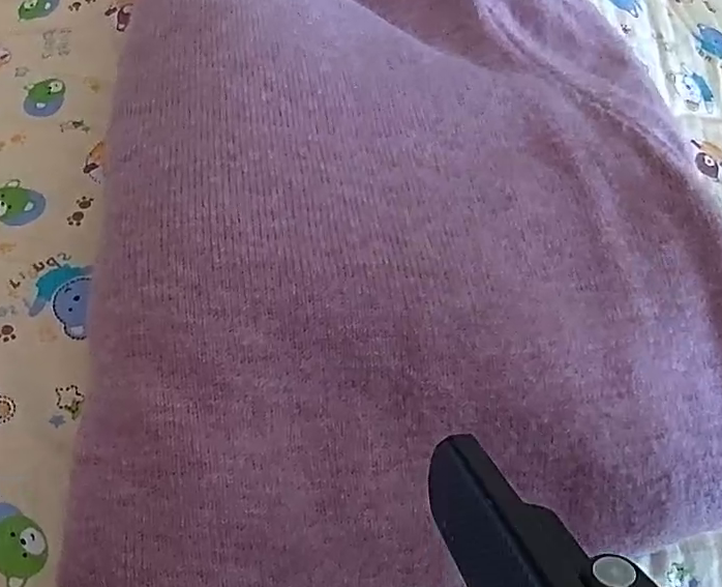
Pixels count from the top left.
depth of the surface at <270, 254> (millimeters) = 166
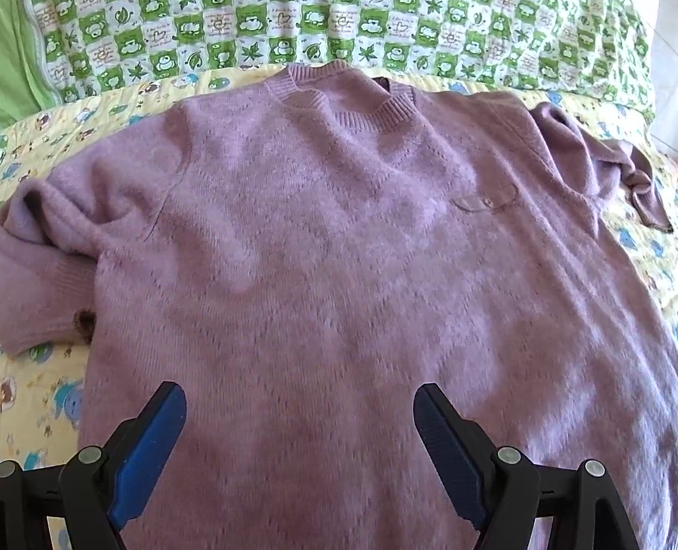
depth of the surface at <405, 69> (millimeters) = 409
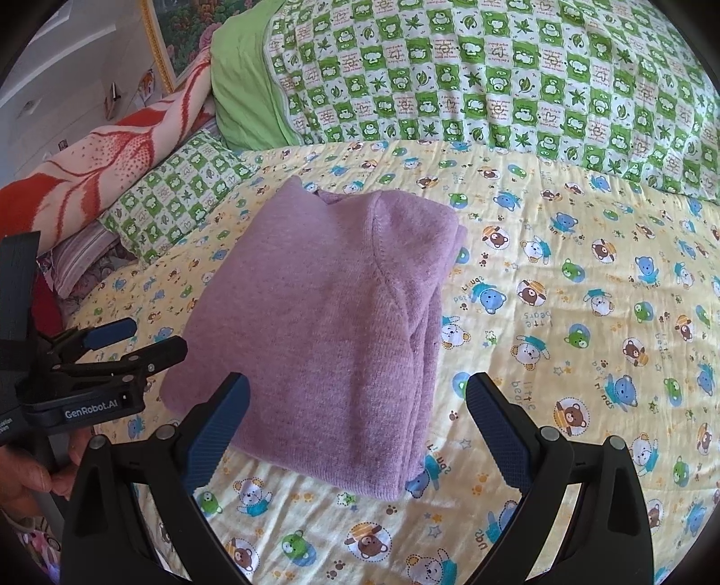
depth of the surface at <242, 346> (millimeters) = 195
